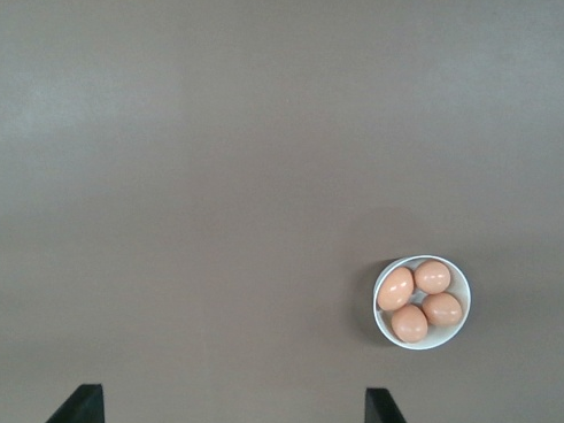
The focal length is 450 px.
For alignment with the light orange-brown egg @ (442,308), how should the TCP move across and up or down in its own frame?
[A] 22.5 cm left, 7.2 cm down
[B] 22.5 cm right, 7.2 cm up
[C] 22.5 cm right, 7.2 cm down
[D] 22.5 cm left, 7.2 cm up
C

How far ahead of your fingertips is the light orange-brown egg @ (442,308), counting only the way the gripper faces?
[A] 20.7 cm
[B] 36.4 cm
B

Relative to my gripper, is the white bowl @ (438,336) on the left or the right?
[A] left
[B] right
B

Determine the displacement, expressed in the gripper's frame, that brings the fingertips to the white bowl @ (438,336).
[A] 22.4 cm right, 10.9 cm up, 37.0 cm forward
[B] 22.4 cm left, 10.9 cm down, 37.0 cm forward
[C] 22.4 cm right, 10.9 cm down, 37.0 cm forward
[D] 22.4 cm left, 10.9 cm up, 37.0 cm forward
C

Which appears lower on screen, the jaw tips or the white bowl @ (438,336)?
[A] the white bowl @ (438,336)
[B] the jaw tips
B

